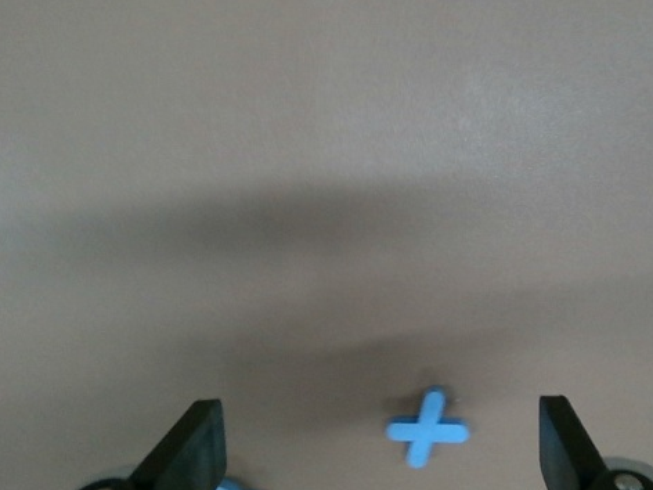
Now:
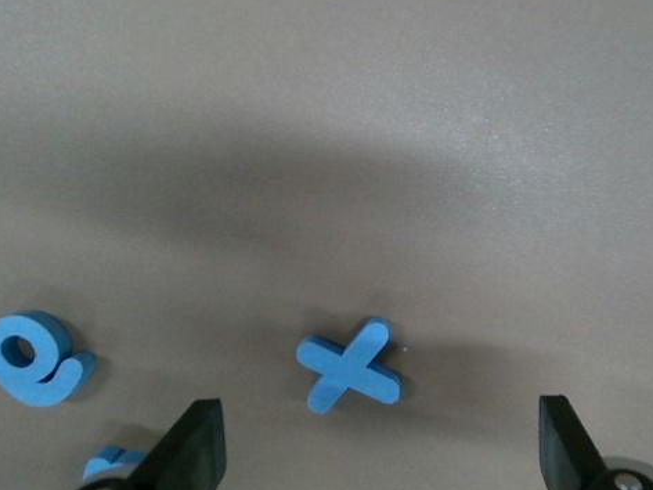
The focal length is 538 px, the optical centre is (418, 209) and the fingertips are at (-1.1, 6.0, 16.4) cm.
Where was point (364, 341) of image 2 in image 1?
[428, 406]
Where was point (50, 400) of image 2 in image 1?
out of view
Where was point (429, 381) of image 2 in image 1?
[483, 414]
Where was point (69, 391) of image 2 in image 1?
out of view
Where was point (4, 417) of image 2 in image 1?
out of view
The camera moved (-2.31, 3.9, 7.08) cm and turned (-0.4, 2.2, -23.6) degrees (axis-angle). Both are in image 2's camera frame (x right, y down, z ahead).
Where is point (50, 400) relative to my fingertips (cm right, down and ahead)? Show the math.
In image 1: out of view, so can't triangulate
Depth ≈ 17.3 cm
Right of the camera ≈ -12.0 cm
Down from the camera ≈ 6.2 cm
Offset = (right, down, depth) - fingertips = (-12.0, 6.2, 17.3) - (-1.1, 6.0, 16.4) = (-10.9, 0.2, 0.9) cm
Between the fingers? no
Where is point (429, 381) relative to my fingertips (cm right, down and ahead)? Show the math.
In image 1: (483, 414)
Lens distortion: small
Corrected for the turn = (483, 414) rotated by (0.4, -2.2, 23.6) degrees = (376, 414)
Shift in x = 376 - 429 = -53 px
Pixels from centre = 376 - 418 = -42 px
Depth = (focal length × move right - pixels from centre × move ahead) / shift = (538 × (-2.31) - (-42) × 7.08) / (-53) = (-1242.78 - (-297.36)) / (-53) = -945.42 / (-53) = 17.8 cm
Right of the camera = (x - centre x) × depth / focal length = (429 - 418) × 17.8 / 538 = 0.4 cm
Down from the camera = (y - centre y) × depth / focal length = (381 - 209) × 17.8 / 538 = 5.7 cm
Offset = (right, down, depth) - fingertips = (0.4, 5.7, 17.8) - (-1.1, 6.0, 16.4) = (1.5, -0.3, 1.4) cm
Between the fingers? maybe
